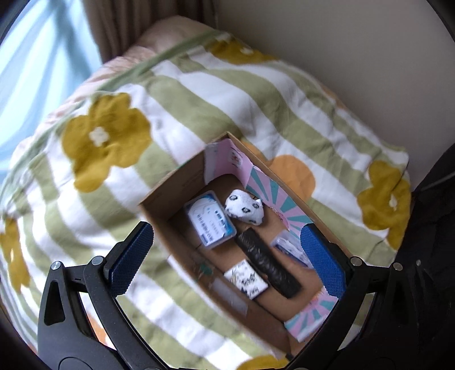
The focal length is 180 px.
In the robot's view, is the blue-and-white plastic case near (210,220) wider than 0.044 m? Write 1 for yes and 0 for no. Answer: 1
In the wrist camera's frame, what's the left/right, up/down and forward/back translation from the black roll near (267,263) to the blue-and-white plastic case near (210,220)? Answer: left by 0.094 m, up by 0.072 m, forward by 0.019 m
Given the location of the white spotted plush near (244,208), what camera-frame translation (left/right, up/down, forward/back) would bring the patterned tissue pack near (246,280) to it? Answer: left by 0.002 m, up by 0.117 m, forward by 0.031 m
